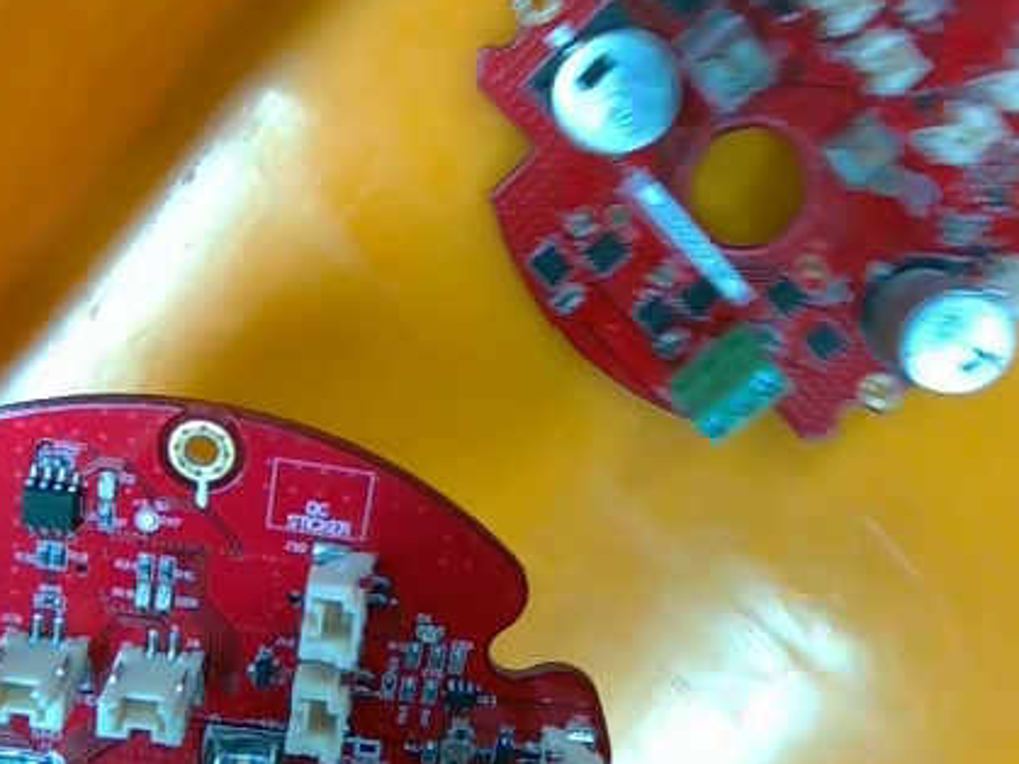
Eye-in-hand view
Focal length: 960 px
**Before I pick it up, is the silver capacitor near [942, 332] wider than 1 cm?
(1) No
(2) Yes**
2

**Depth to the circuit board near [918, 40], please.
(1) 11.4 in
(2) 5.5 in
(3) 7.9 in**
2

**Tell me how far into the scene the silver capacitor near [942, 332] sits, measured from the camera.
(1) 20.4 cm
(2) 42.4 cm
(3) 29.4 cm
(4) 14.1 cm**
4

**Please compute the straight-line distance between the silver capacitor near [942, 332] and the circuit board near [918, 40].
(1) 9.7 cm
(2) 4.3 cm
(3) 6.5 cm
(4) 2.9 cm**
2

